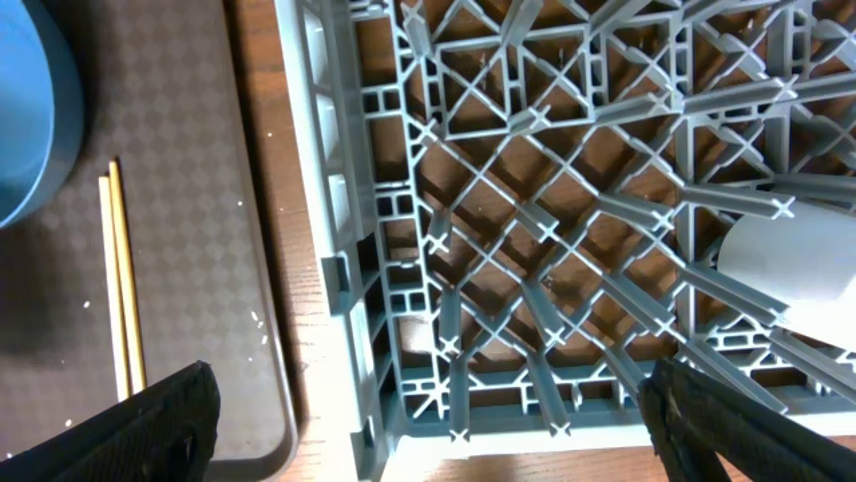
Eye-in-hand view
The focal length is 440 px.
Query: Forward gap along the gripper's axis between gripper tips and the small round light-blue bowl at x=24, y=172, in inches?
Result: 9.1 in
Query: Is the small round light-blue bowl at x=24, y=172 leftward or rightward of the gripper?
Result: left
